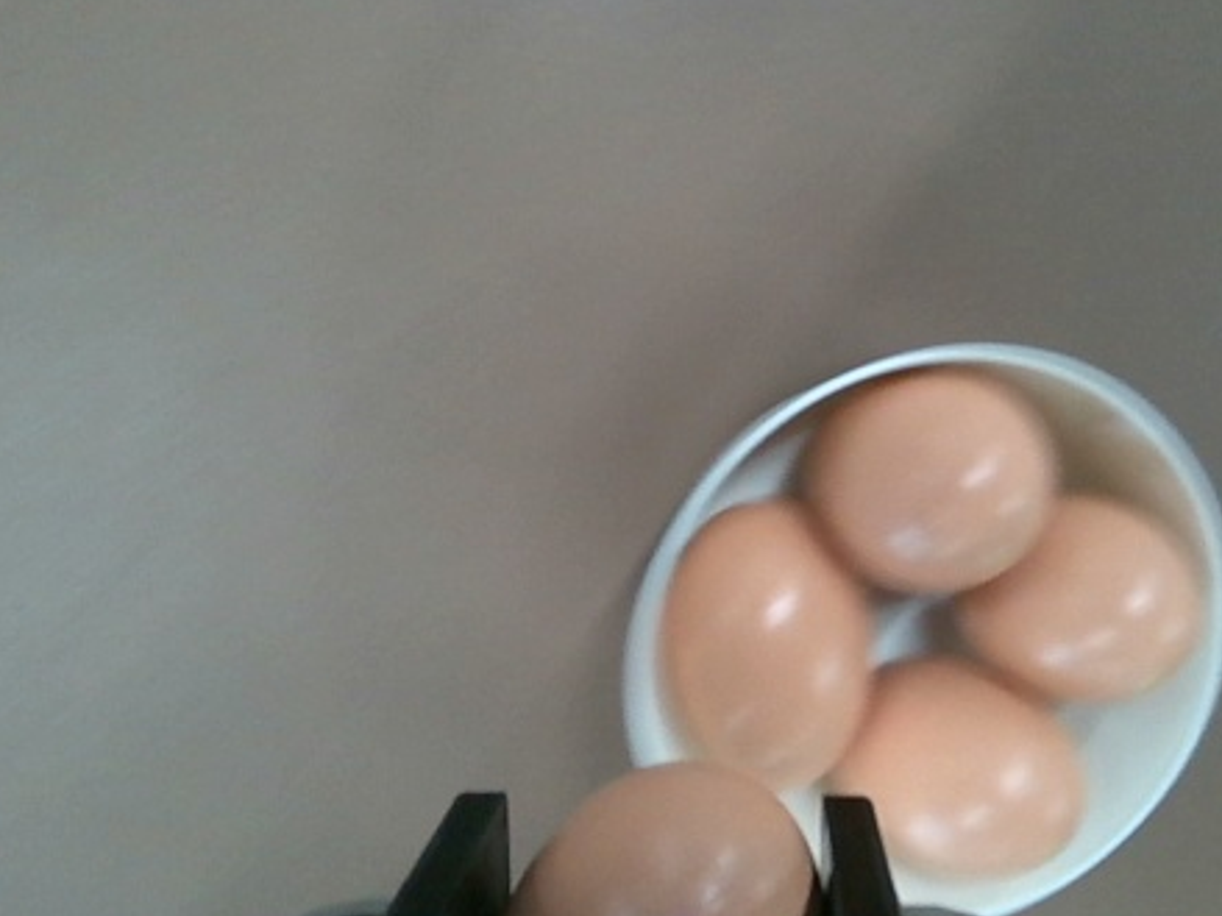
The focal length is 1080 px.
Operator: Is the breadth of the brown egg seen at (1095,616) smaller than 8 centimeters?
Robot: yes
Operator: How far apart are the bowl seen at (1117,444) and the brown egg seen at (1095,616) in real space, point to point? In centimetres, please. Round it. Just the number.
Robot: 4
